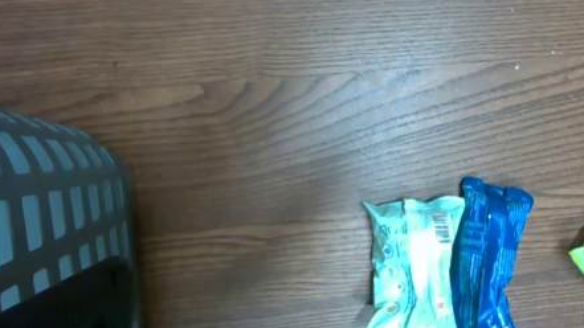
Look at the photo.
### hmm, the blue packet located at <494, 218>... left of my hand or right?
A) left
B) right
B

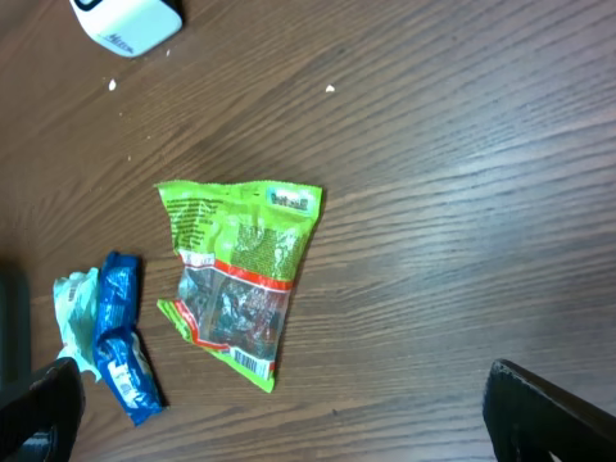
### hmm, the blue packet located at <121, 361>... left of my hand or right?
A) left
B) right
A

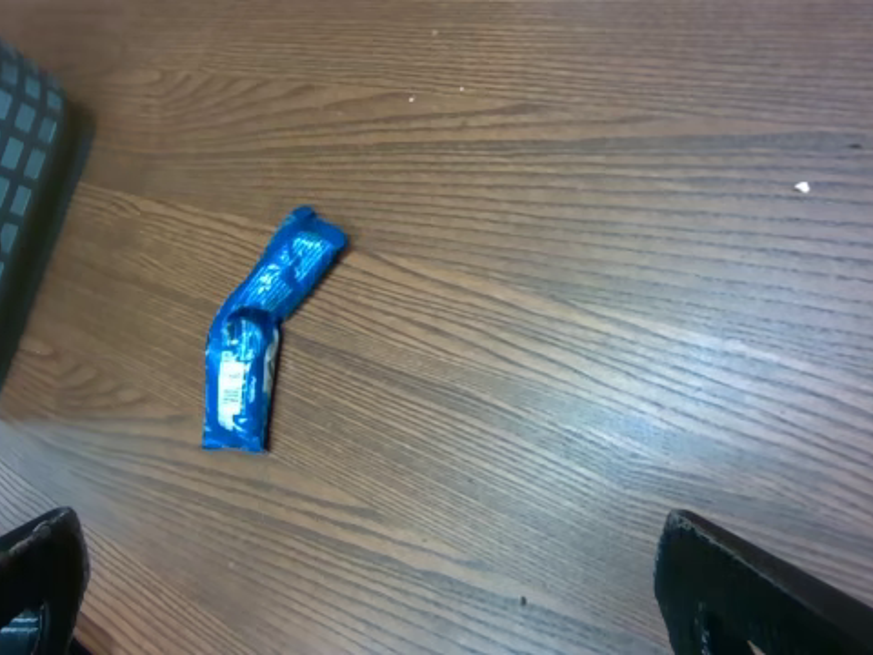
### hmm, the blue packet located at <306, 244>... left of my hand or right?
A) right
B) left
B

